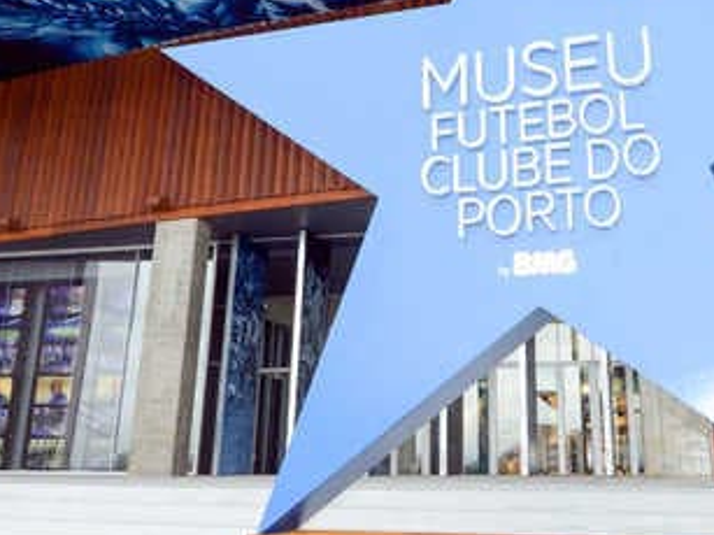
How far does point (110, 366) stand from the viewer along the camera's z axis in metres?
14.5

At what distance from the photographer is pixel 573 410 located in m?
12.5

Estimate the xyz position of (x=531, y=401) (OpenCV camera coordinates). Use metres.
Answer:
(2.65, 1.97, 12.87)

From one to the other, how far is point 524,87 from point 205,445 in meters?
10.5

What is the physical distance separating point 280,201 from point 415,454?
4.50 m

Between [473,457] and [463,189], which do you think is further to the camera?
[473,457]

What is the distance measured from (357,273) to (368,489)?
15.1 feet

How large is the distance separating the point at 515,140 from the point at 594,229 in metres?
0.61

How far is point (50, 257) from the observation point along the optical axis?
51.3 feet

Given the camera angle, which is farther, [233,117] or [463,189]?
[233,117]

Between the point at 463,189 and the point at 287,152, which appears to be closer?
the point at 463,189

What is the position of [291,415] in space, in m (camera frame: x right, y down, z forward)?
(-0.90, 2.20, 13.70)

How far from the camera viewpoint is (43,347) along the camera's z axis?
50.1ft

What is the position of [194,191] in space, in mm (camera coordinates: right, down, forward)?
(-2356, -1174, 13298)

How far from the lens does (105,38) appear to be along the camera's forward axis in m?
13.7

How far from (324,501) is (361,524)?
11.1 ft

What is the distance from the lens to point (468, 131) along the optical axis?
14.2 feet

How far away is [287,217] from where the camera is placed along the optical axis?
1312 cm

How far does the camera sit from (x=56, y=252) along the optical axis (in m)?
15.5

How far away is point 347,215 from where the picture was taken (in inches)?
515

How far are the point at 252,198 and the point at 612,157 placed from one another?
9234mm
